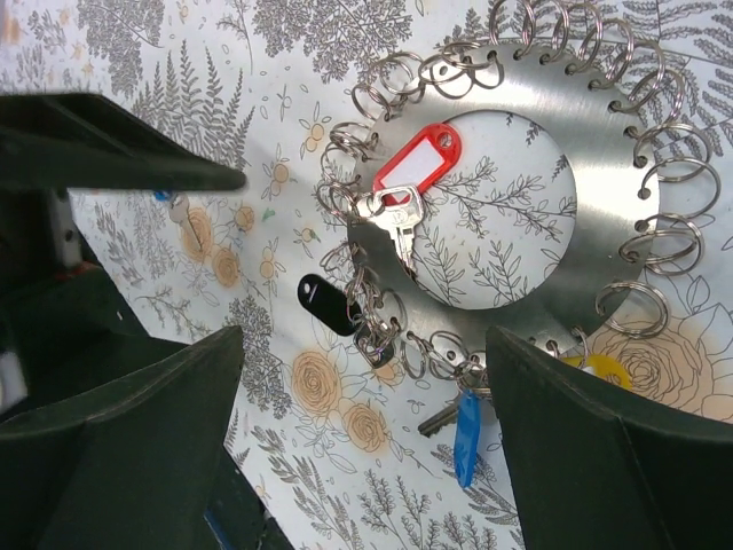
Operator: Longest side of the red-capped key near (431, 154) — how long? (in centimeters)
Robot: 3.7 cm or so.
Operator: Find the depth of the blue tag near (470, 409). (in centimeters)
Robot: Around 19.9 cm.
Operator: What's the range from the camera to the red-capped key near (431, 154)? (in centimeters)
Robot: Around 20.8 cm.
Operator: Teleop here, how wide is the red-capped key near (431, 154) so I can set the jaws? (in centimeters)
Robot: 2.3 cm or so.
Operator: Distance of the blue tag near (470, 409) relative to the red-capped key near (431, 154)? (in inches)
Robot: They're about 4.6 in apart.
